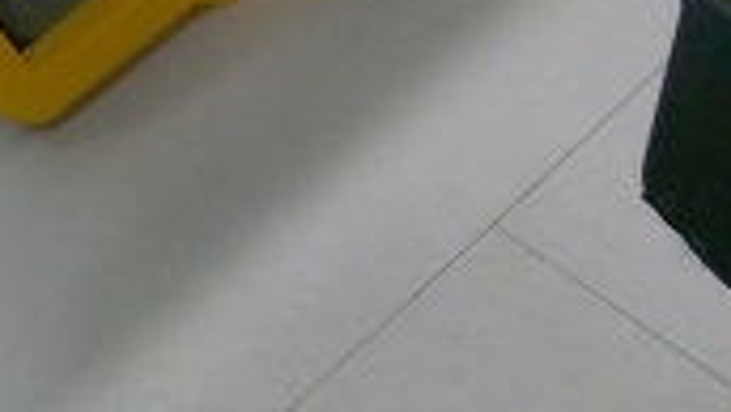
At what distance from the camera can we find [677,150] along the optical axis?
0.323ft

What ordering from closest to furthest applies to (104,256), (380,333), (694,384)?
(694,384) → (380,333) → (104,256)

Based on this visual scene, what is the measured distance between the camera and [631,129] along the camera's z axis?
21.5 cm

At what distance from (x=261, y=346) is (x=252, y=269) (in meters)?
0.021

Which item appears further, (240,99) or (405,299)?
(240,99)

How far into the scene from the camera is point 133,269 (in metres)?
0.230

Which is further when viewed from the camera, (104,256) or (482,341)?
(104,256)

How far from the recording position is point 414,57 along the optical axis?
246mm

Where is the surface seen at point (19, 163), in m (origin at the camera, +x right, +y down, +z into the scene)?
(-0.104, -0.012, 0.266)

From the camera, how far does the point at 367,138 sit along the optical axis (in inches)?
9.22

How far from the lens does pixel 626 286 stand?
0.640 feet

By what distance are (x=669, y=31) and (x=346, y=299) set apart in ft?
0.323

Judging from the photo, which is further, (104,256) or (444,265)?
(104,256)

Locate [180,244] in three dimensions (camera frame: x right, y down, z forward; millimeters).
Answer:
(-47, 10, 230)

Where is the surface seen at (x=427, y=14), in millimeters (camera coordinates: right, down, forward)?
(16, -52, 254)

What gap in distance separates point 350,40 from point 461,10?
3.0cm

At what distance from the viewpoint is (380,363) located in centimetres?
19.8

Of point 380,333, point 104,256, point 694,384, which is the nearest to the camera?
point 694,384

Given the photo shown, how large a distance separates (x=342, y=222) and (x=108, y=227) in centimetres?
6.5

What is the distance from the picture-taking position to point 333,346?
0.666ft

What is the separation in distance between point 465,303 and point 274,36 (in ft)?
0.347

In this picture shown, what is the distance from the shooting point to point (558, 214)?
20.8cm

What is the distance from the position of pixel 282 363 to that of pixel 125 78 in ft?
0.378
